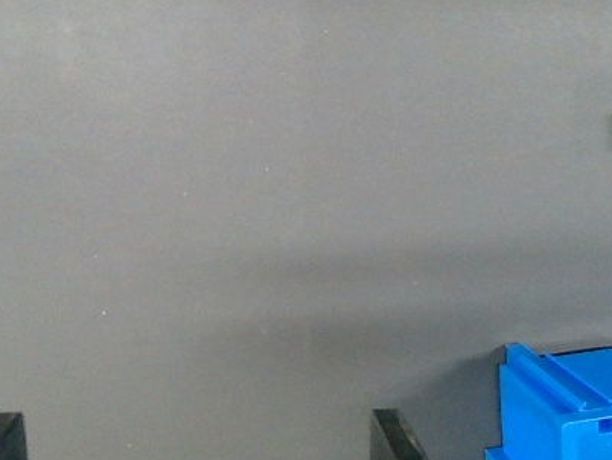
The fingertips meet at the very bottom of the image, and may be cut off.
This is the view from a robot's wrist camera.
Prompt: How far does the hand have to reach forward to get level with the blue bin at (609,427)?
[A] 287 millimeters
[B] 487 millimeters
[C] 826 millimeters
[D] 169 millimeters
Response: [A]

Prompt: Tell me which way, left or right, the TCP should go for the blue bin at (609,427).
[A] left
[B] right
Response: [B]

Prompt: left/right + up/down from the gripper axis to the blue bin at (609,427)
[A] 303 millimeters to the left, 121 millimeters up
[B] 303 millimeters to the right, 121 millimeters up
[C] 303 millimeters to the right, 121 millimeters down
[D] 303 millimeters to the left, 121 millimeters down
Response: [C]

